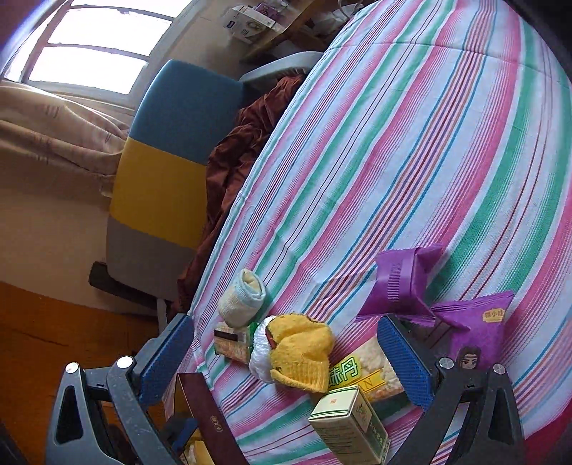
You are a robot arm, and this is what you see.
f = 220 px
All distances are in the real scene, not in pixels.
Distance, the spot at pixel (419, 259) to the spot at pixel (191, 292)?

48.7 centimetres

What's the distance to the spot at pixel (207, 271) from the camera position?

43.6 centimetres

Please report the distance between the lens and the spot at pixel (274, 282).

26.5 centimetres

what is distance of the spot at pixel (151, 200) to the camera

78.8 centimetres

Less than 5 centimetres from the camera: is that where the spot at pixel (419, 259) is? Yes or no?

No

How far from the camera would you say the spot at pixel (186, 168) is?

76.6 centimetres

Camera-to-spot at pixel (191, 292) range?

48.5 centimetres

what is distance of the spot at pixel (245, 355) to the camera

25.4 centimetres

